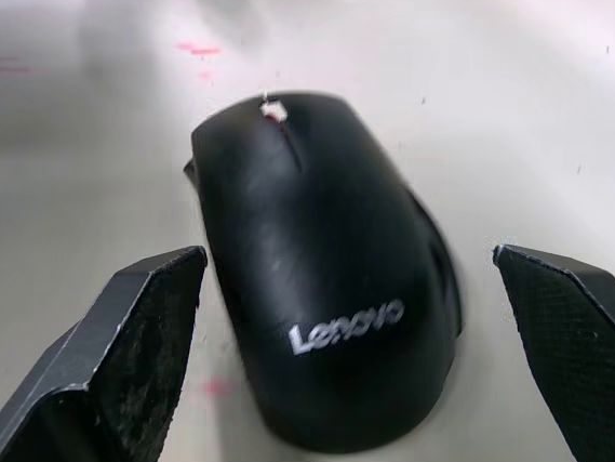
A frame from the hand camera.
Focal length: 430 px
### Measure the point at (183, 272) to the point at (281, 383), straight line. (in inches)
Around 1.4 in, point to point.

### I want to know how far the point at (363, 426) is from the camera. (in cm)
It's about 9.9 cm away.

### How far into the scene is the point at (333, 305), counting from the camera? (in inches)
About 3.9 in from the camera.

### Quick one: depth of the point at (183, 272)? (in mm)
Approximately 89 mm.

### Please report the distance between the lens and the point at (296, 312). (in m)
It's roughly 0.100 m from the lens.

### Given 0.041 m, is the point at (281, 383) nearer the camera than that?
No.

